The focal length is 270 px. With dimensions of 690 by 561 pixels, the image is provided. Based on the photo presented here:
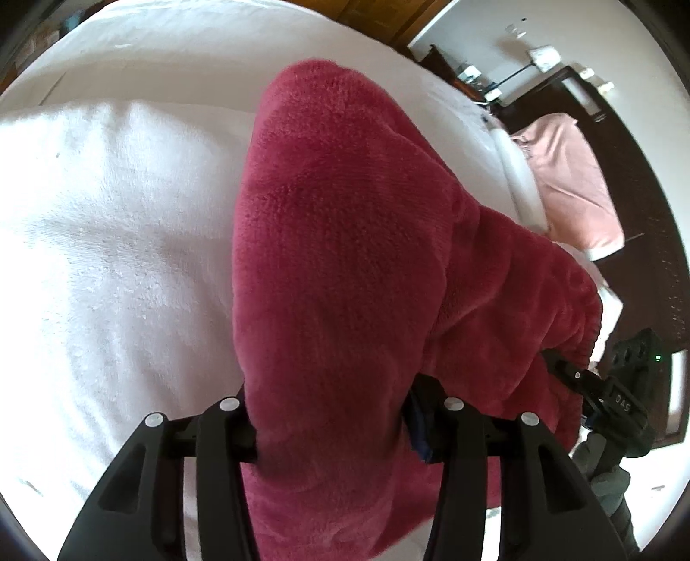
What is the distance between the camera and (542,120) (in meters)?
0.795

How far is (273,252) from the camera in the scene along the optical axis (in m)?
0.071

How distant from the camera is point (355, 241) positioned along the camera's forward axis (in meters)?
0.074

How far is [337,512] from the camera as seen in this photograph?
6.9 centimetres

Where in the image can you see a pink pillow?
(569,181)

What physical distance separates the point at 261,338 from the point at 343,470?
4.9cm

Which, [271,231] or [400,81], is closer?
[271,231]

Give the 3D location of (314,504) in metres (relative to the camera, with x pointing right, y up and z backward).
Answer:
(-0.009, -0.073, -0.068)

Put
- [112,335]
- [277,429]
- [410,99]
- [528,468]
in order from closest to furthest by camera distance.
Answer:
[528,468]
[277,429]
[112,335]
[410,99]

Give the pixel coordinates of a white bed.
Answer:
(108, 242)

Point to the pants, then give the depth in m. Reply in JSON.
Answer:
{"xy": [337, 259], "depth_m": 0.073}

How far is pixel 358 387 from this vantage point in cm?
7.2

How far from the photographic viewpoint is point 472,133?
833 mm

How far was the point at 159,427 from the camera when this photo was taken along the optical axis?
0.197ft

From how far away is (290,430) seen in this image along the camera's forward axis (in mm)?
67

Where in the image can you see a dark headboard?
(647, 216)

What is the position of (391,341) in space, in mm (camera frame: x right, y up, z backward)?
(14, -16, -77)

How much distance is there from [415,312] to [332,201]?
4.1 cm

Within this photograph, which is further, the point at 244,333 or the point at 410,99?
the point at 410,99

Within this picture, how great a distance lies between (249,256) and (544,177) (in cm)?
125.8

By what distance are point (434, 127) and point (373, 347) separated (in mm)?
829
